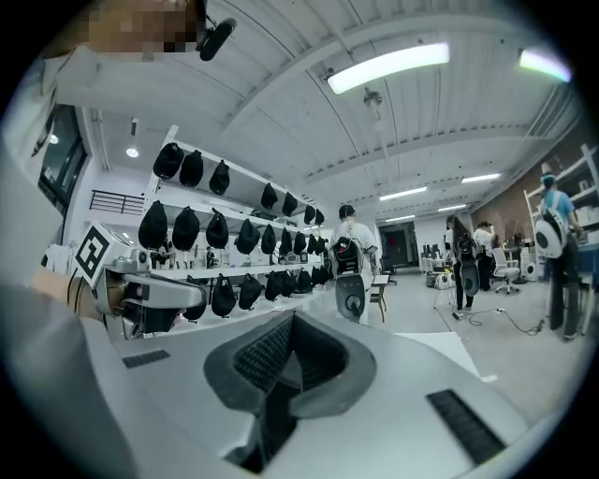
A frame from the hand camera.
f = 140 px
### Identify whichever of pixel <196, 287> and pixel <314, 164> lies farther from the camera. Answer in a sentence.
Checking pixel <196, 287> against pixel <314, 164>, the farther from the camera turns out to be pixel <314, 164>.

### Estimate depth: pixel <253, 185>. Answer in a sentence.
The camera is separated from pixel <253, 185> by 1.33 metres.

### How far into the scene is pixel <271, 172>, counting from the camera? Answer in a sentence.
Pixel <271, 172> sits 2.73 metres from the camera.

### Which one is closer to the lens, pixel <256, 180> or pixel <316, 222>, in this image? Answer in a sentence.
For pixel <256, 180> versus pixel <316, 222>, closer to the camera is pixel <256, 180>.

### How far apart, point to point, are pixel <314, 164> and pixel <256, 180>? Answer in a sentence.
The Euclidean distance from pixel <314, 164> to pixel <256, 180> measures 1.79 metres.

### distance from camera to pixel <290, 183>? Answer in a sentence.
The camera sees pixel <290, 183> at a depth of 3.13 metres.

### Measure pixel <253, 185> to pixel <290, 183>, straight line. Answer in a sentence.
The distance separating pixel <253, 185> and pixel <290, 183> is roughly 1.97 metres.

